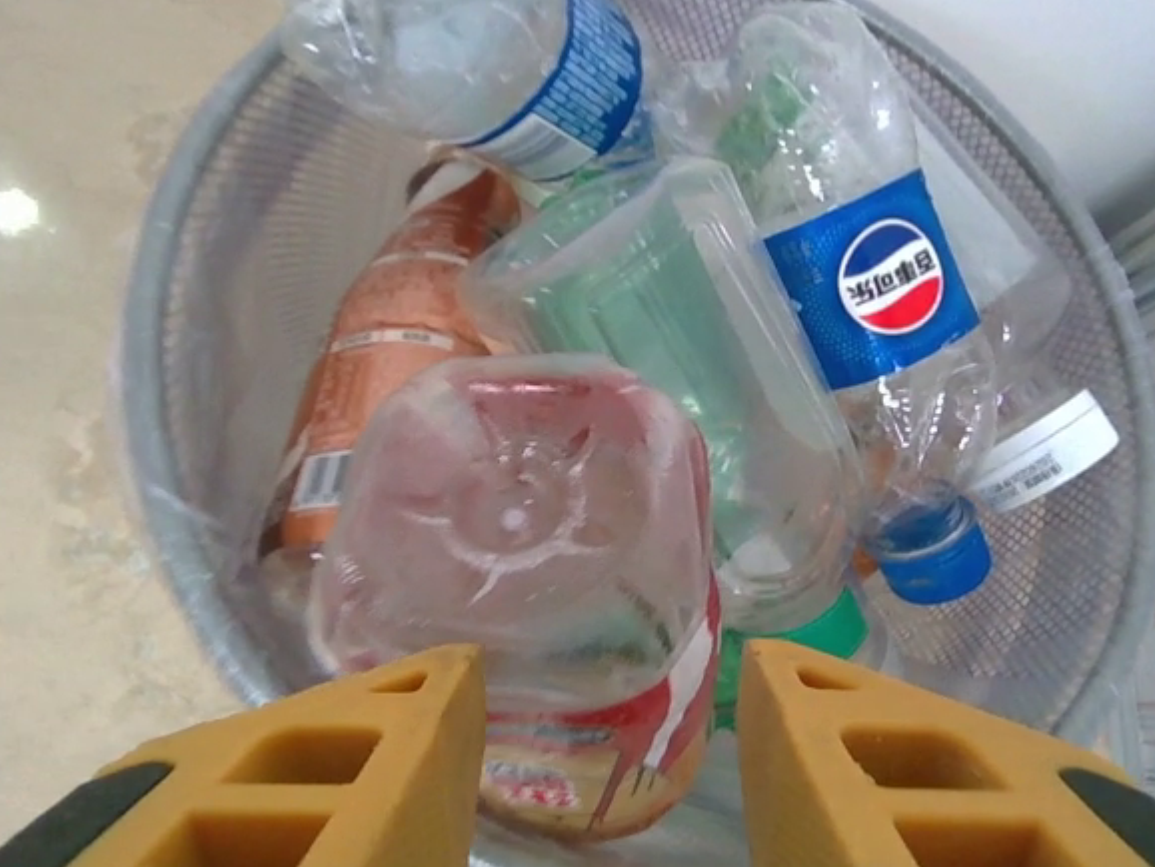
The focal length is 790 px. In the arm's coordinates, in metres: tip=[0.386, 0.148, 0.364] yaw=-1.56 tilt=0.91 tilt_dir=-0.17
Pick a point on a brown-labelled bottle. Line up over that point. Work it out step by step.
Brown-labelled bottle: pixel (384, 350)
Going straight down, the gripper lands at: (466, 726)
Offset right in the picture: about -0.039 m
Offset up in the picture: about 0.081 m
Picture right, in the arm's axes = (cos(yaw), sin(yaw)) = (cos(-1.56), sin(-1.56)) = (0.011, -1.000)
Picture up, in the arm's axes = (-sin(yaw), cos(yaw)) = (1.000, 0.011)
Move = offset right * picture right + offset up * picture up = -0.039 * (0.011, -1.000) + 0.081 * (1.000, 0.011) = (0.081, 0.040) m
New position = tip + move = (0.386, 0.148) + (0.081, 0.040) = (0.467, 0.188) m
Distance to move = sqrt(0.081^2 + 0.040^2) = 0.090 m
Already lined up (within 0.02 m)? 0.090 >= 0.02, so no
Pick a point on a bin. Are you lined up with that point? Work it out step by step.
Bin: pixel (174, 300)
Going straight down, the gripper lands at: (466, 726)
Offset right in the picture: about -0.082 m
Offset up in the picture: about 0.079 m
Picture right, in the arm's axes = (cos(yaw), sin(yaw)) = (cos(-1.56), sin(-1.56)) = (0.011, -1.000)
Picture up, in the arm's axes = (-sin(yaw), cos(yaw)) = (1.000, 0.011)
Move = offset right * picture right + offset up * picture up = -0.082 * (0.011, -1.000) + 0.079 * (1.000, 0.011) = (0.078, 0.083) m
New position = tip + move = (0.386, 0.148) + (0.078, 0.083) = (0.464, 0.231) m
Distance to move = sqrt(0.078^2 + 0.083^2) = 0.114 m
Lined up (within 0.02 m)? 0.114 >= 0.02, so no
